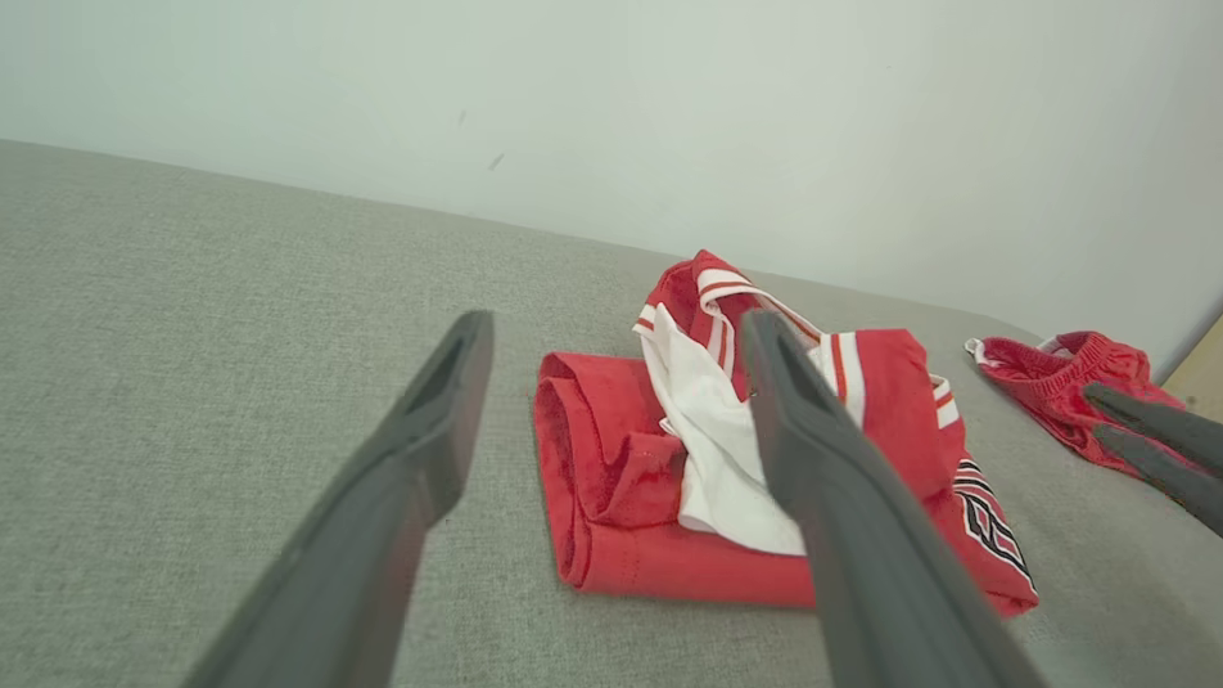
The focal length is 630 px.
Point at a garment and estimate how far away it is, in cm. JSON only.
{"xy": [1041, 374], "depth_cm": 46.2}
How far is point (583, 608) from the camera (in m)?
0.215
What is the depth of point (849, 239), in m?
0.703
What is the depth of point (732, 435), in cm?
25.4
